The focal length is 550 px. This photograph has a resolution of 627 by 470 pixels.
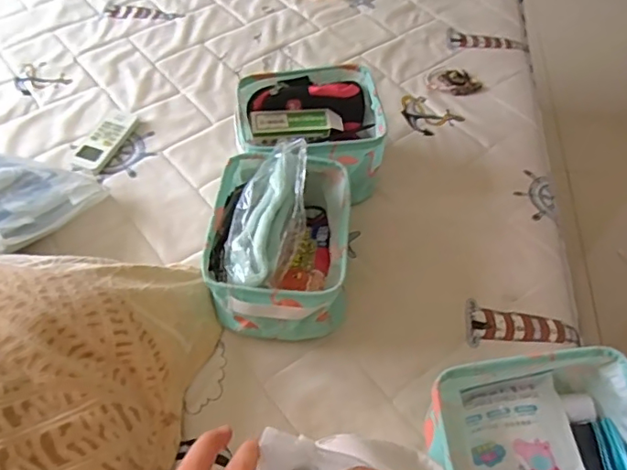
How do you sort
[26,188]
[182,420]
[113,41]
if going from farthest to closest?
1. [113,41]
2. [26,188]
3. [182,420]

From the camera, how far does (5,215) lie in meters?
0.706

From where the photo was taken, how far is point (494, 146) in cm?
89.5

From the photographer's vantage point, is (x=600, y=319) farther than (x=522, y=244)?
Yes

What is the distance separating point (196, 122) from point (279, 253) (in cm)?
41.4

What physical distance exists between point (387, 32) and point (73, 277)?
0.765 m

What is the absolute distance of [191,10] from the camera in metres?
1.119

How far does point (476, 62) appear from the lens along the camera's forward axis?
3.367 feet

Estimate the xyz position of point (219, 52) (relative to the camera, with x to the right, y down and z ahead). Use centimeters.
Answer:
(-17.7, -34.2, 103.5)

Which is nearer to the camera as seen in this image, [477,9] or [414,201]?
[414,201]

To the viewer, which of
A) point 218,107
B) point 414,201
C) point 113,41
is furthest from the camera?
point 113,41

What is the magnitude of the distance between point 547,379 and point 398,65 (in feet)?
2.063

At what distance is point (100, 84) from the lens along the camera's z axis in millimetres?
980

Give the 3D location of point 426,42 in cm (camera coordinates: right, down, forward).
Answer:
(21.6, -37.0, 106.0)

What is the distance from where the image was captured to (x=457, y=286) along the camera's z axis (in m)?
0.750

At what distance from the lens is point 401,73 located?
1.006 m

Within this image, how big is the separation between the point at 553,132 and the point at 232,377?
1.220 m

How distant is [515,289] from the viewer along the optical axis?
73.6cm

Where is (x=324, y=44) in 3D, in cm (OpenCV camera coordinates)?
(2.1, -36.1, 104.6)

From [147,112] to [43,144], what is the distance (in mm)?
173

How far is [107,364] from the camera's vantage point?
56.8cm

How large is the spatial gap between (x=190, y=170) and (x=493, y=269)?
18.65 inches

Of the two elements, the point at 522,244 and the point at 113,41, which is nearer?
the point at 522,244
